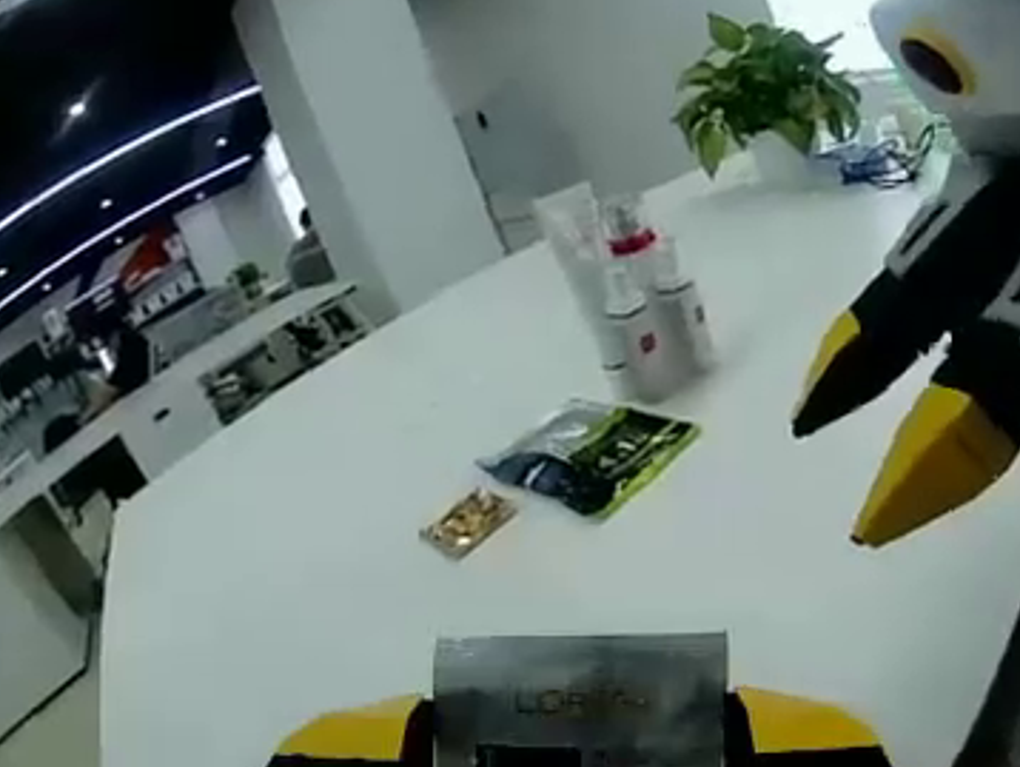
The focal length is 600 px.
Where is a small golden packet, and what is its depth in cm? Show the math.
Position in the image: (465, 528)
Edges: (437, 549), (501, 496)
Apparent size = sqrt((501 - 437)^2 + (549 - 496)^2) = 83 px
Real size: about 6.2 cm
Depth = focal length * real size / apparent size = 600 * 6.2 / 83 = 44.8 cm
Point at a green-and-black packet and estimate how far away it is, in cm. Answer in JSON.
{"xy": [602, 457], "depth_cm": 44.3}
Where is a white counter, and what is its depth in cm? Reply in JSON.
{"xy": [314, 560], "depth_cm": 45.9}
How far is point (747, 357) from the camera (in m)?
0.50
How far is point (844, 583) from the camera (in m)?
0.26
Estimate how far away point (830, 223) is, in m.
0.76
